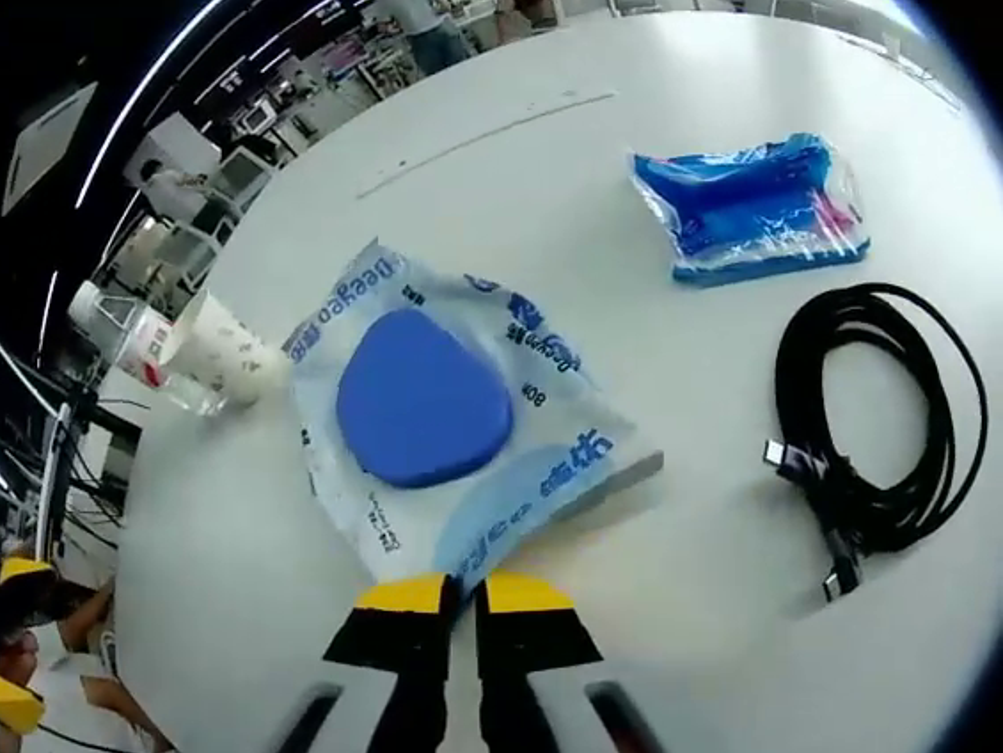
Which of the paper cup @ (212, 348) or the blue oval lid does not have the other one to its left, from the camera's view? The paper cup
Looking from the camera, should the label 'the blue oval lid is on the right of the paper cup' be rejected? No
